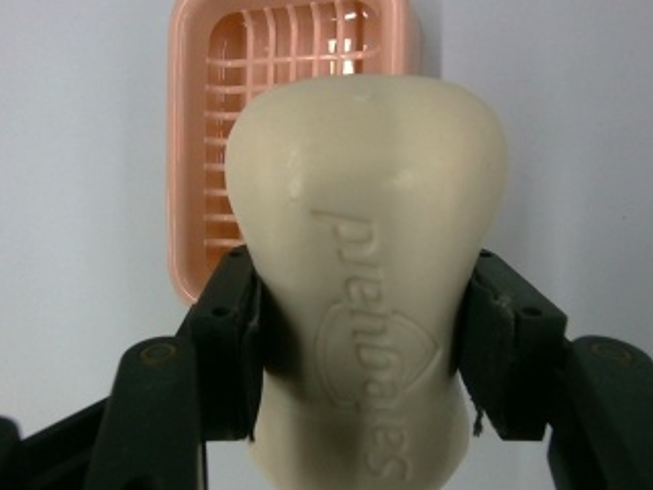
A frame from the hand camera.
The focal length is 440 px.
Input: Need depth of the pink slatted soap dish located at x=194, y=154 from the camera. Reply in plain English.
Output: Estimated at 16.7 cm.
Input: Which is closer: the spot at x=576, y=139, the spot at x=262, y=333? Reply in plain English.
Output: Going with the spot at x=262, y=333.
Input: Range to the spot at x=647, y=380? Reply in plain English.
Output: Around 6.2 cm.
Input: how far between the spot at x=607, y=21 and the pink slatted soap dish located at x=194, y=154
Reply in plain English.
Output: roughly 15.1 cm
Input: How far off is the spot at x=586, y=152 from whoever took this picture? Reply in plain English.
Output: It's roughly 15.3 cm from the lens.
